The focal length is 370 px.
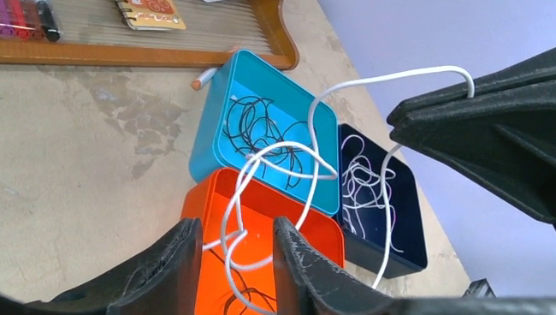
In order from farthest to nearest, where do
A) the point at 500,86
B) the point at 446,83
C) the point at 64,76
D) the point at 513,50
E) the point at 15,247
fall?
the point at 446,83 > the point at 513,50 > the point at 64,76 > the point at 15,247 > the point at 500,86

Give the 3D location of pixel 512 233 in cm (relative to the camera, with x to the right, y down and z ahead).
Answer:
(43.7, 14.2, 70.7)

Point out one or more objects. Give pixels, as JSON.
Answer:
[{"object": "white cable", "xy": [296, 145]}]

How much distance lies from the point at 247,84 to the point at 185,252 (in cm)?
44.9

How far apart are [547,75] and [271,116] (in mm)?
424

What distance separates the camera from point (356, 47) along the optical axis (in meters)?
0.837

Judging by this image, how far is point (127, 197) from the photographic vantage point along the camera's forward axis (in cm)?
35.0

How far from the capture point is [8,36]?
31.2 centimetres

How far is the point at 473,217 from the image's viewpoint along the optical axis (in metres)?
0.743

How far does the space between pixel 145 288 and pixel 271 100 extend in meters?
0.437

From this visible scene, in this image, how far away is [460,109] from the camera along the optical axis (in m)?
0.142

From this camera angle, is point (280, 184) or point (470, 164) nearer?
point (470, 164)

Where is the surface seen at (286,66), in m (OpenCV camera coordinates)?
(0.013, -0.146, 0.595)

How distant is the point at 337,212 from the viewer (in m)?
0.462

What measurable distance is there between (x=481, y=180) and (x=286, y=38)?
497 mm

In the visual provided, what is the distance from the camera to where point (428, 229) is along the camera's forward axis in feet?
2.364

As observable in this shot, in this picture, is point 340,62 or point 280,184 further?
point 340,62

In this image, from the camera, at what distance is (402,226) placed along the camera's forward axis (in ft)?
1.985
